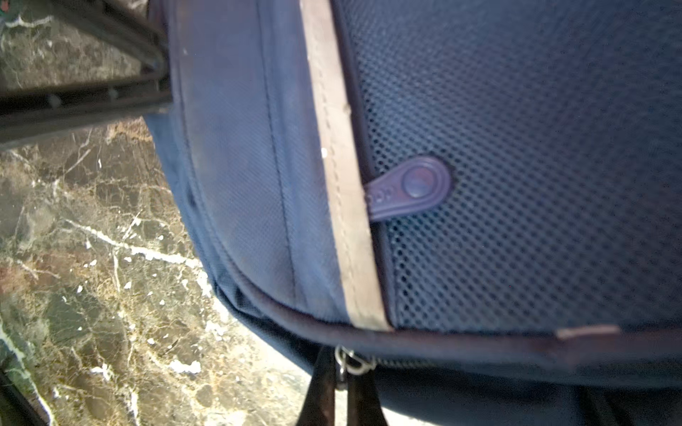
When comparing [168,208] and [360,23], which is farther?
[168,208]

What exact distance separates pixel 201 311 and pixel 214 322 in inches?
0.61

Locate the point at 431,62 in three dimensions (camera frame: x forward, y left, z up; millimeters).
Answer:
(62, -24, 38)

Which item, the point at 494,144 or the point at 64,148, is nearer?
the point at 494,144

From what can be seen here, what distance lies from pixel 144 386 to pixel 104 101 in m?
0.239

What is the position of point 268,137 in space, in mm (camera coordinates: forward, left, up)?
(77, 22, 25)

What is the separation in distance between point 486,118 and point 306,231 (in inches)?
2.09

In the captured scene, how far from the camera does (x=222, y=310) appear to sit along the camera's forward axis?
19.4 centimetres

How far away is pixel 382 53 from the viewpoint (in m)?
0.065

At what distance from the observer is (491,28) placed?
0.192ft

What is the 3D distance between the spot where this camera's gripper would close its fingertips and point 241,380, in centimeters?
13.3

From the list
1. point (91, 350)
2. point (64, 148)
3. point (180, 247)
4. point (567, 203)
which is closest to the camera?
point (567, 203)

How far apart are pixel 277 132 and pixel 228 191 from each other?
0.026 m

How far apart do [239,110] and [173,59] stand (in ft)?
0.123

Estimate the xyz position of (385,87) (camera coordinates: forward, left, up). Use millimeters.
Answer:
(64, -13, 33)

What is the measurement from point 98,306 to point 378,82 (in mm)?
321

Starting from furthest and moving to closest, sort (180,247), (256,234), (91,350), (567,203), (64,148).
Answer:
(64,148) > (91,350) > (180,247) > (256,234) > (567,203)

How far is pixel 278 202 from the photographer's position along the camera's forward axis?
0.075 metres

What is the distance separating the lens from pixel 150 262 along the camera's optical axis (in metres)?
0.220

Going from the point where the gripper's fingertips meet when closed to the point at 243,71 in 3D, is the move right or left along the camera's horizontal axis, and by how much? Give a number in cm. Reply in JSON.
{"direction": "left", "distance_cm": 3.2}

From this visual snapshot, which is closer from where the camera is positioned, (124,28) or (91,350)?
(124,28)

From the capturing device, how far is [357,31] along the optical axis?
2.65 inches

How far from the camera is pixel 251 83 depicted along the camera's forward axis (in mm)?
81

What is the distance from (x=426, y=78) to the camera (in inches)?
2.43

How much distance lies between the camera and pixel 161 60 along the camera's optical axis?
3.48 inches

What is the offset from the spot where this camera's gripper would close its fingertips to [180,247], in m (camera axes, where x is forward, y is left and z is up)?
(0.117, 0.138, 0.028)

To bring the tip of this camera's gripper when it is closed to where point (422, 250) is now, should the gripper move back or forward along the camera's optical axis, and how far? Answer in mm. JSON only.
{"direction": "back", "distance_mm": 35}
